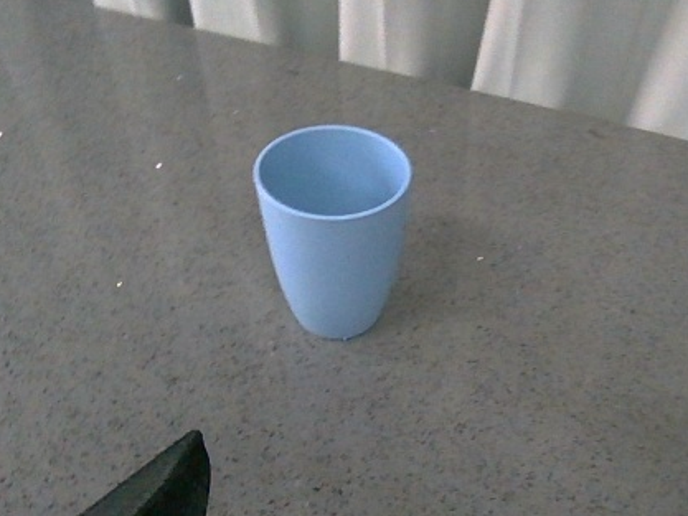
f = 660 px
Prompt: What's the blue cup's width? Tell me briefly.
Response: I'd put it at 6.8 cm.

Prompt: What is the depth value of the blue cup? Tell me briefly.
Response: Close to 37.4 cm.

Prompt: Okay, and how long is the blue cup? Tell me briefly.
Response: It comes to about 11.7 cm.

